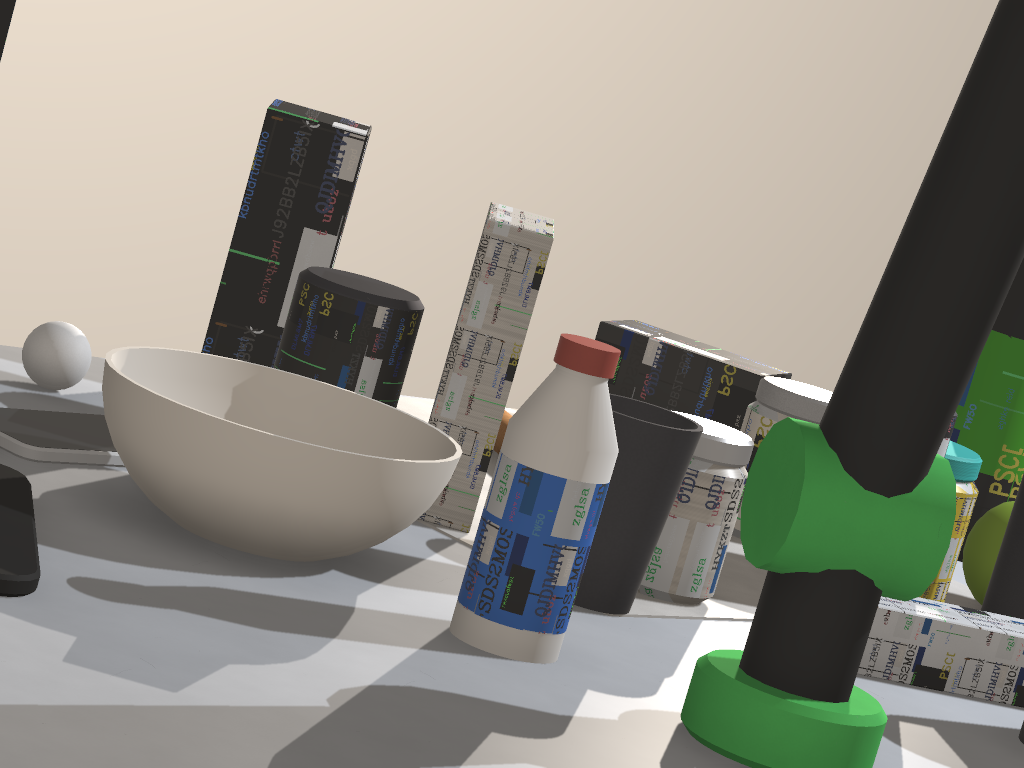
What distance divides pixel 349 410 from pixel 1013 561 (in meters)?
0.416

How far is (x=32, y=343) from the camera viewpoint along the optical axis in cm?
183.9

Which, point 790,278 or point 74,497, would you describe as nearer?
point 74,497

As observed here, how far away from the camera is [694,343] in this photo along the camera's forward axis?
2.258m

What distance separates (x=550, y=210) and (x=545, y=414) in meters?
4.601

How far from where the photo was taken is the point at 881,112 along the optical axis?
641.2cm

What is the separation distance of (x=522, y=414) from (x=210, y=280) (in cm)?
432.0

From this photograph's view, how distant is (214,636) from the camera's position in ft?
4.655

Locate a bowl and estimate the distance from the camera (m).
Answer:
(264,470), 1.537 m

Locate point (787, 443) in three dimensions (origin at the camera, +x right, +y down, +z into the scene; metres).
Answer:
(0.126, 0.027, 1.466)

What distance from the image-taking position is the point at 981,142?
4.540ft

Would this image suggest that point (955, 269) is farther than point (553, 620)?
No

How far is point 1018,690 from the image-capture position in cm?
174.7

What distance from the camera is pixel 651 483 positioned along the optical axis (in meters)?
1.664

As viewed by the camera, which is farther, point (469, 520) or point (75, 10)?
point (75, 10)

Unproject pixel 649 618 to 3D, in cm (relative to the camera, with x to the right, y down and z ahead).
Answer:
(7.3, 12.5, 170.6)

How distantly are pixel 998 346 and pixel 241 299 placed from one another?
1.733ft

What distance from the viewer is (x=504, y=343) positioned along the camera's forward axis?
1.765 m
